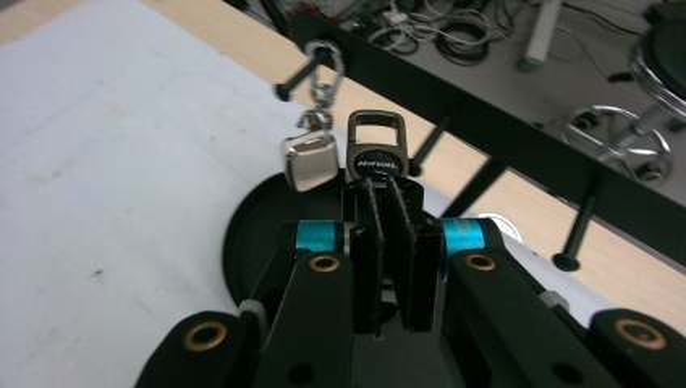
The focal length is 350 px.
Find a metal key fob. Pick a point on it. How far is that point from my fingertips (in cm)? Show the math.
Where the fingertips would meet: at (370, 220), depth ≈ 11.2 cm
Metal key fob: at (308, 149), depth ≈ 22.3 cm
Forward = object depth − fingertip depth = 22.3 − 11.2 = 11.1 cm
Right of the fingertips ≈ -3.0 cm
Down from the fingertips ≈ -3.7 cm
Distance = √(forward² + right² + down²) = √(11.1² + (-3.0)² + (-3.7)²) = 12.1 cm
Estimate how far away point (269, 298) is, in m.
0.074
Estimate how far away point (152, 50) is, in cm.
40.5
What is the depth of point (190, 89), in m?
0.382
